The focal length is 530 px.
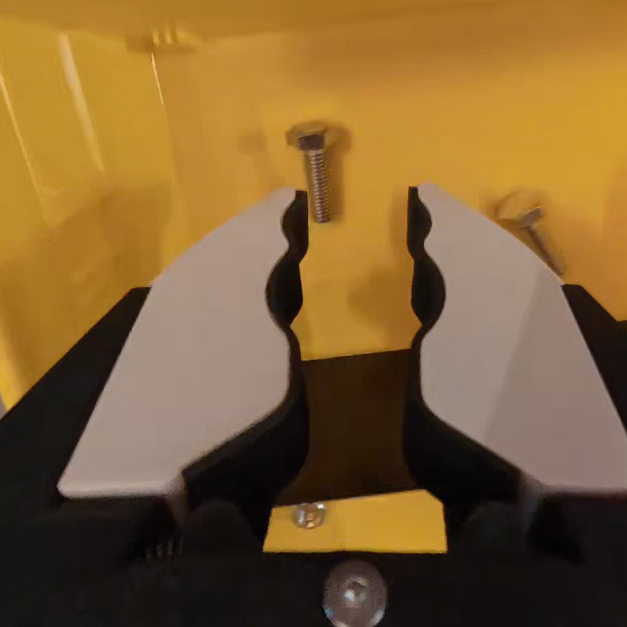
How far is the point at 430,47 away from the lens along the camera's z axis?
176 millimetres

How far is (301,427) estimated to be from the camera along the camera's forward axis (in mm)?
83

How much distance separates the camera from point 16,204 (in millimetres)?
126

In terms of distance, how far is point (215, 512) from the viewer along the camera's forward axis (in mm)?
65

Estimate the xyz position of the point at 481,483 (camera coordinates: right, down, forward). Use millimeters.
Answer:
(22, 21, 70)

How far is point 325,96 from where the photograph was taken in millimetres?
187

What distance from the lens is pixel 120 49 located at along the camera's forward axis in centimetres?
16.7

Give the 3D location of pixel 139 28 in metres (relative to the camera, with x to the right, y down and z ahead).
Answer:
(-0.050, -0.085, 0.151)

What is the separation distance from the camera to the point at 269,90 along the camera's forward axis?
18.8cm

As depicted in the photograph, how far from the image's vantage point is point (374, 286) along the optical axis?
218 millimetres

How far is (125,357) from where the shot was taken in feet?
0.28

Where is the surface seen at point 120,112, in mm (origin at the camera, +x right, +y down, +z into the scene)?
(-60, -65, 166)
